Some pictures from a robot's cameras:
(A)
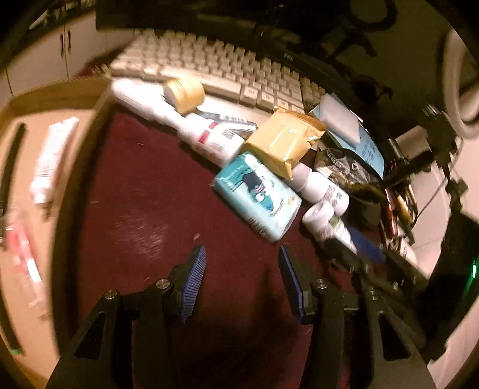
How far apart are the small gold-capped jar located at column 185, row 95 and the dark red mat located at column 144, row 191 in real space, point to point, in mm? 102 millimeters
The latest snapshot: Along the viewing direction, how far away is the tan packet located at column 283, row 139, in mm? 167 millimeters
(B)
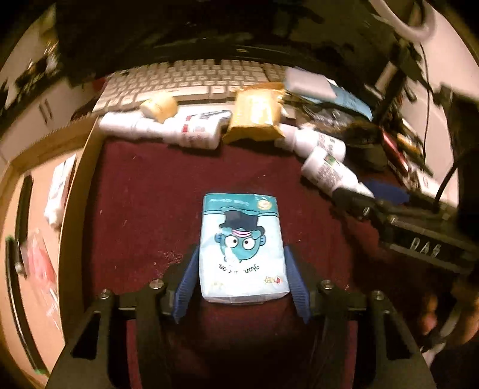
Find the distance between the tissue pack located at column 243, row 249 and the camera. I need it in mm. 109 millimeters
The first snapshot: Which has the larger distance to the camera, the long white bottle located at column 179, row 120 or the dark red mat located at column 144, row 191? The long white bottle
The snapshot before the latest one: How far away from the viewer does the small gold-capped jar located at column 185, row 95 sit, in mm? 153 millimeters
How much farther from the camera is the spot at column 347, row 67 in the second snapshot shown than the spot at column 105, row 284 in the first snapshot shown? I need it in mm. 175 millimeters
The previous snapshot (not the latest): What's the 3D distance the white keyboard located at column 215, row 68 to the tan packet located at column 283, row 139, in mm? 145 millimeters
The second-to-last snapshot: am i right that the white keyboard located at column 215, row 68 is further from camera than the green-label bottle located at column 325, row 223 Yes
